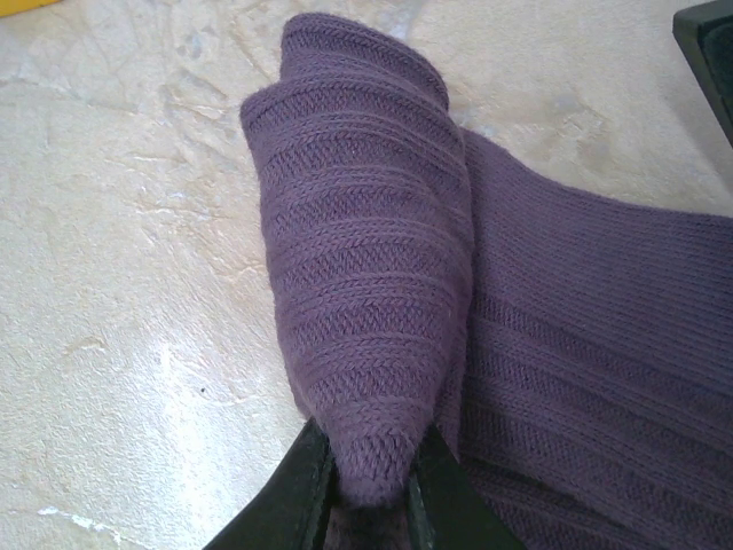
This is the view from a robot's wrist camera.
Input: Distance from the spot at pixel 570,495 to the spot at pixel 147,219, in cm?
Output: 14.1 cm.
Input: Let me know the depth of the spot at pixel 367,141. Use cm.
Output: 9.6 cm.
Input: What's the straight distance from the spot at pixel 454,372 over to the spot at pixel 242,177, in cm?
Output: 9.3 cm.
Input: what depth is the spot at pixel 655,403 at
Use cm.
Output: 10.9 cm.
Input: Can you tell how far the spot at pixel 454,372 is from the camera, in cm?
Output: 9.6 cm.
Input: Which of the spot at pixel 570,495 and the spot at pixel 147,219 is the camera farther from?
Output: The spot at pixel 147,219.
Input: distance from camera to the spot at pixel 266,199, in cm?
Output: 9.5 cm.
